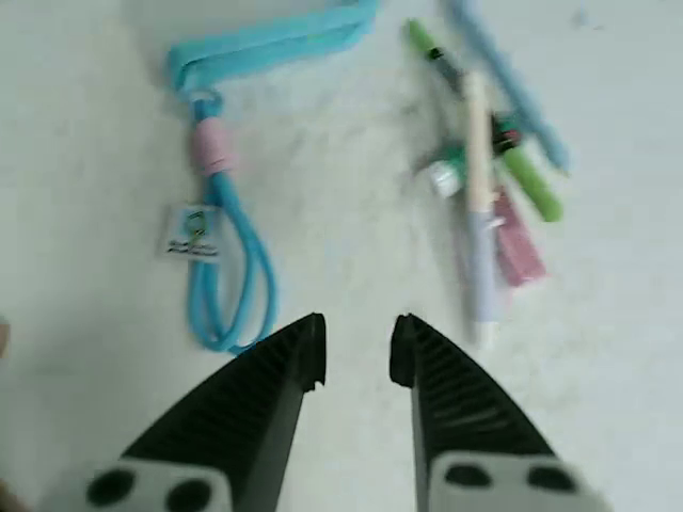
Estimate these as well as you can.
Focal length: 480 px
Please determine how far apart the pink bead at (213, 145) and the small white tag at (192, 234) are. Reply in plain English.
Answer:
It's about 4.6 cm.
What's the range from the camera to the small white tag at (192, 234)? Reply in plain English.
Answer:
The depth is 23.9 cm.
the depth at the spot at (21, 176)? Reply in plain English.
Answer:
I'd say 23.3 cm.
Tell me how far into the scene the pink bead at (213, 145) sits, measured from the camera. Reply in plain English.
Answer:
That's 24.3 cm.
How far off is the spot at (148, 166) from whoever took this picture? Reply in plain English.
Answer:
24.3 cm or so.
